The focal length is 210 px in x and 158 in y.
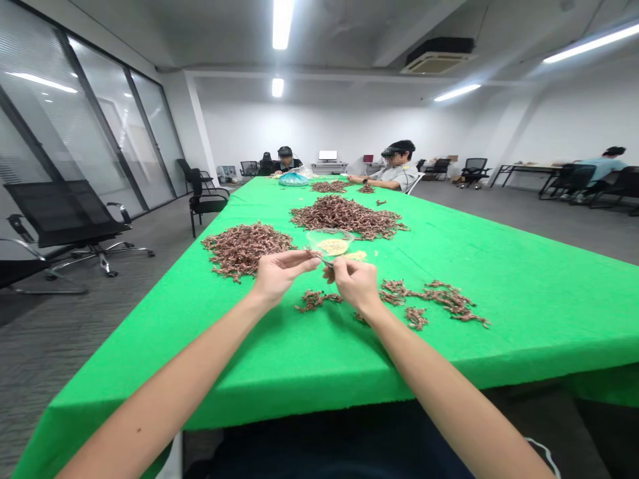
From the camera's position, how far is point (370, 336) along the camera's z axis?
0.362 m

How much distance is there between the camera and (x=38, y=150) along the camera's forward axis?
1642 mm

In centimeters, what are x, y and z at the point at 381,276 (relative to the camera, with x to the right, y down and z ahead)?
(14.9, 11.8, 52.5)

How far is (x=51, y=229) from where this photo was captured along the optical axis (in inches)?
65.83

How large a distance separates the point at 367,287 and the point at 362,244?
386 mm

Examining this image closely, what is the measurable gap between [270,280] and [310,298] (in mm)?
142

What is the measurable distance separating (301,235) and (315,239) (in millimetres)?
93

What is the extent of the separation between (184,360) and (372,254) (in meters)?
0.526

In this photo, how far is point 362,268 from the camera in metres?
0.344

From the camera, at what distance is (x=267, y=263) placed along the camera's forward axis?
0.341 meters

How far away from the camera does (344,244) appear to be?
2.147ft

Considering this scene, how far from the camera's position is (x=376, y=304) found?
0.328 m

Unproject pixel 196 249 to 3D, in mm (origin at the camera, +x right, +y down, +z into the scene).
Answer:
(-382, 39, 626)

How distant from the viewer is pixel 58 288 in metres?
1.494

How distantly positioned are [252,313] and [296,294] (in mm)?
155

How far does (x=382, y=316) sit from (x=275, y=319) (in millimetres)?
185

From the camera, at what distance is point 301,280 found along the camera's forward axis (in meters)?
0.500

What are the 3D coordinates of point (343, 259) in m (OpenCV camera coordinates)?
(0.039, 0.045, 0.360)
